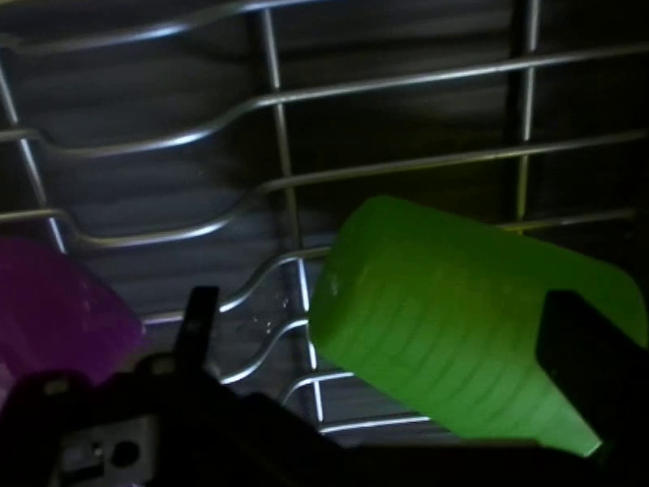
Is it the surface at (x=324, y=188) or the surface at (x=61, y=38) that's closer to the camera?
surface at (x=61, y=38)
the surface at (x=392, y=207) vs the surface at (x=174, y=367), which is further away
surface at (x=392, y=207)
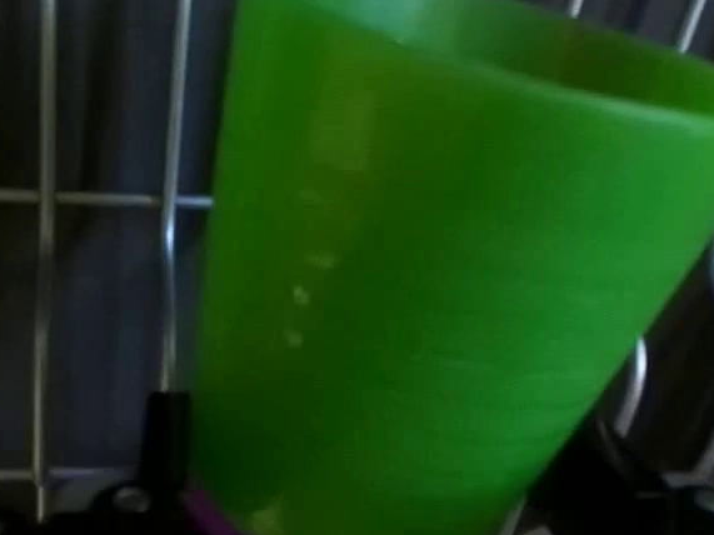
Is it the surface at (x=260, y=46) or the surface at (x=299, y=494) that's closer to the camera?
surface at (x=260, y=46)
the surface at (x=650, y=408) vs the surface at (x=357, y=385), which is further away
surface at (x=650, y=408)
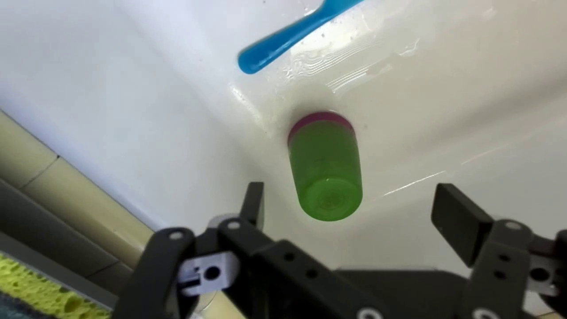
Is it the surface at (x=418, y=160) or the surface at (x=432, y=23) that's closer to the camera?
surface at (x=432, y=23)
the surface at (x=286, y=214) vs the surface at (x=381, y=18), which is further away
surface at (x=286, y=214)
